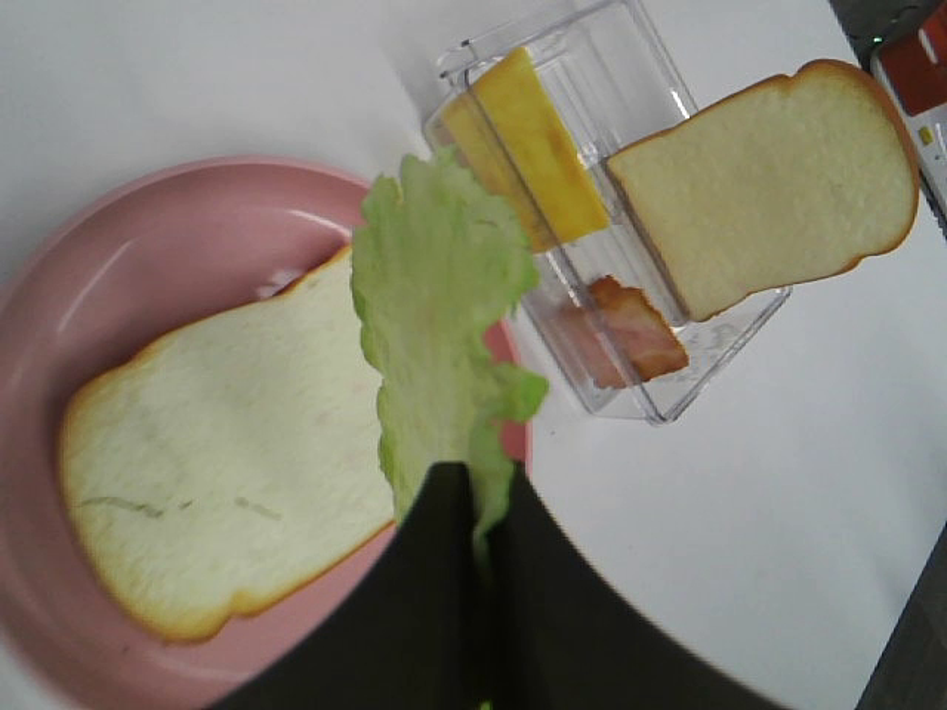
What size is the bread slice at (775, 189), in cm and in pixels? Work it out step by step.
Actual size ≈ 13.3 cm
Edge pixels: (655, 249), (903, 127)
Size in the image = √((903 - 655)² + (249 - 127)²) = 276 px
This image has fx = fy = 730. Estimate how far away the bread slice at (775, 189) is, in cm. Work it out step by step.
Depth = focal length · actual size / size in the image = 730 · 13.3 / 276 = 35.2 cm
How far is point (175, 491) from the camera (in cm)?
24.6
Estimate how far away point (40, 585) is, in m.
0.232
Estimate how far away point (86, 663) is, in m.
0.235
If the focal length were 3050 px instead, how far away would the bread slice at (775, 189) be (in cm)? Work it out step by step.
Depth = focal length · actual size / size in the image = 3050 · 13.3 / 276 = 147.0 cm
